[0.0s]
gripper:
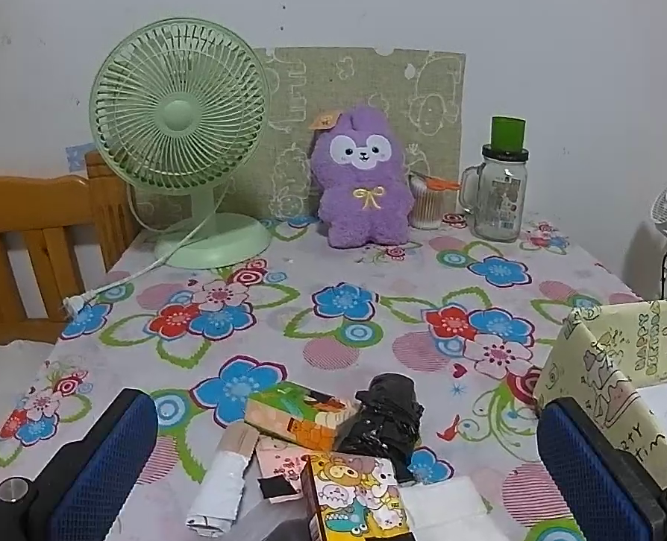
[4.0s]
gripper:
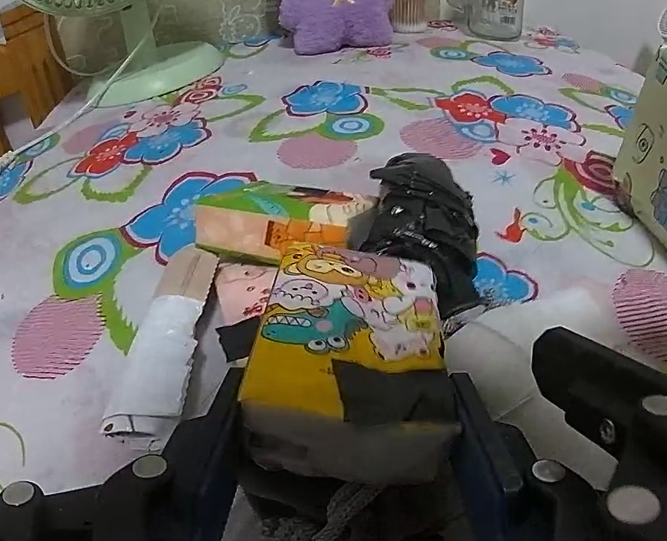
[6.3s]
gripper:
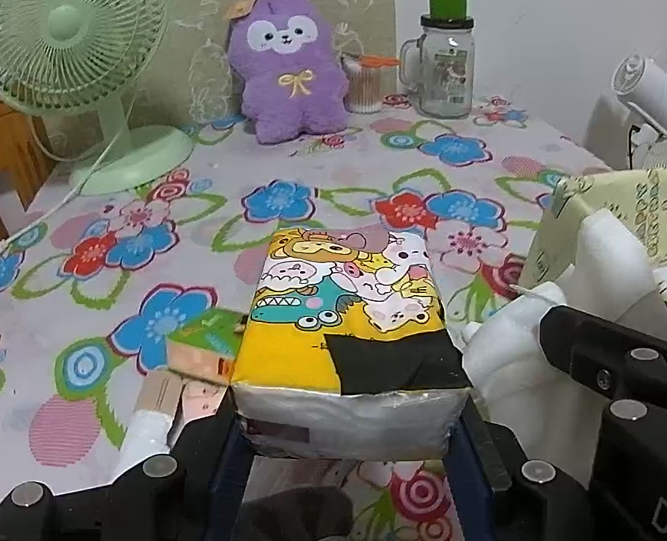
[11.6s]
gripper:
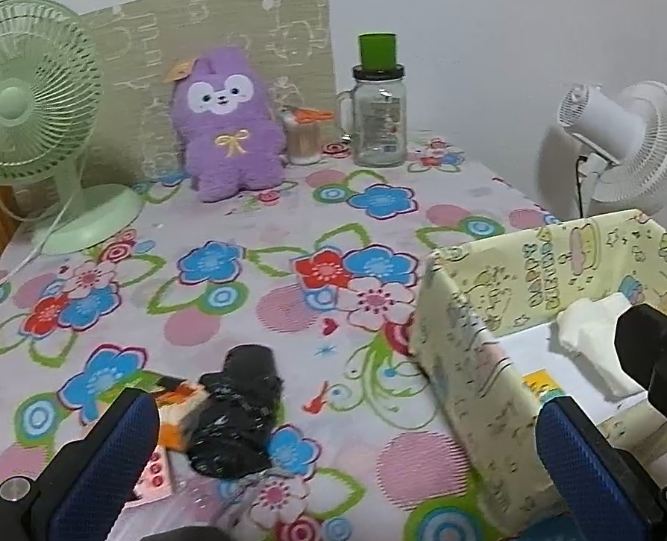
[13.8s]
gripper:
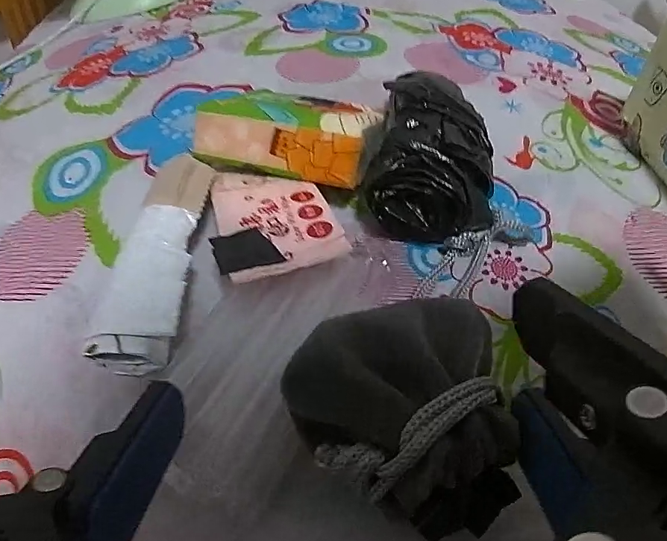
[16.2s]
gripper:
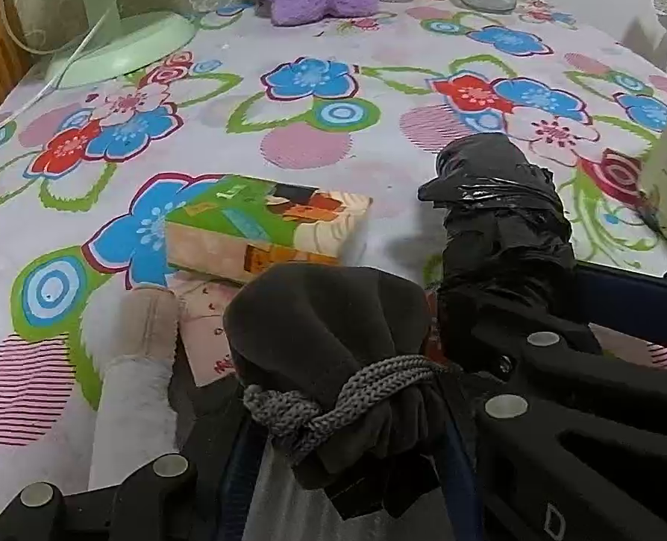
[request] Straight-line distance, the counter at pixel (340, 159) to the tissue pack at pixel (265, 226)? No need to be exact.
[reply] 4 in
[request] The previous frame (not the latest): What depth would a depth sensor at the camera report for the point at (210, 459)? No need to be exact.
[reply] 5 in
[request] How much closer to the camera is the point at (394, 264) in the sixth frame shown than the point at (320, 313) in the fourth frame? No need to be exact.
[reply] 8 in
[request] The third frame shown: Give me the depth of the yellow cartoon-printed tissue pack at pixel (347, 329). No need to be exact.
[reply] 4 in
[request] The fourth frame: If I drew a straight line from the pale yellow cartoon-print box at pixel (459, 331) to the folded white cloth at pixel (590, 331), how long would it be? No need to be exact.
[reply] 5 in
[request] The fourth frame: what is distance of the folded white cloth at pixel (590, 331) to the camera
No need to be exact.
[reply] 12 in
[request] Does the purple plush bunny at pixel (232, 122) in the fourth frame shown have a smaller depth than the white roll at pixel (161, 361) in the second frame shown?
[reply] no
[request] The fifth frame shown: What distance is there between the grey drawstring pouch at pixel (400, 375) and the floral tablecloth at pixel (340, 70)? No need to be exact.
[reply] 9 in
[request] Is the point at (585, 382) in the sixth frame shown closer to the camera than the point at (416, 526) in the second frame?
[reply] yes
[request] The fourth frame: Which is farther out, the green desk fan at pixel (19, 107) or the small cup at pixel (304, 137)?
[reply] the small cup
